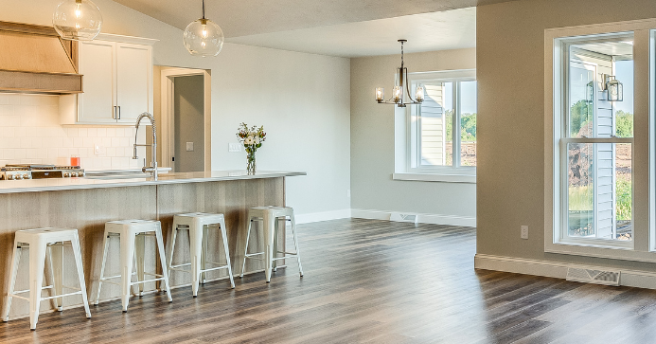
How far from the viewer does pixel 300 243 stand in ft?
27.9

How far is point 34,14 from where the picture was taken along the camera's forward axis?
7671 millimetres

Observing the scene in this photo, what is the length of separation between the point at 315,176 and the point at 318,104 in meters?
1.07

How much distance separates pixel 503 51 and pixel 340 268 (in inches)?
95.3

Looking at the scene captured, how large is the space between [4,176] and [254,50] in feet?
13.0

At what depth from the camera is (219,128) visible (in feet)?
31.5

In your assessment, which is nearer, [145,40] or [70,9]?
[70,9]

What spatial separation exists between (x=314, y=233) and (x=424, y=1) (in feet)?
12.5

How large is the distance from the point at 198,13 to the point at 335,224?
3.71 meters

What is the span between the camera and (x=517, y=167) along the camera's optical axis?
6.28m

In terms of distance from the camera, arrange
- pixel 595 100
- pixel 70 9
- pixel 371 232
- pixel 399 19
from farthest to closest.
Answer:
pixel 371 232
pixel 399 19
pixel 595 100
pixel 70 9

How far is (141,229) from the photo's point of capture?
17.5 ft

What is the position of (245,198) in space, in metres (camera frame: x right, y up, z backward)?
(-0.72, -0.24, -6.62)

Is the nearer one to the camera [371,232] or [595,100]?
[595,100]

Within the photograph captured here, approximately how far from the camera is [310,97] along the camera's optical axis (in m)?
10.9

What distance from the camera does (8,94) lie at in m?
7.51

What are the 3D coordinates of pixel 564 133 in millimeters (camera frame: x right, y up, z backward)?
(2013, 332, -6111)

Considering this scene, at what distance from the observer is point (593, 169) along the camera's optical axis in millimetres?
5975

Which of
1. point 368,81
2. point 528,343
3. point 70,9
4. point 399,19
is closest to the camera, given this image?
point 528,343

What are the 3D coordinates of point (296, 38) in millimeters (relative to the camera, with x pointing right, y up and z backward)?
(-380, 1678, -9420)

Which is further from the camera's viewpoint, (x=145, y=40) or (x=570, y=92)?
(x=145, y=40)

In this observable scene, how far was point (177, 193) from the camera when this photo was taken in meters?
6.09

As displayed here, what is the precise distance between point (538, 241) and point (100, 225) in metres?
3.50
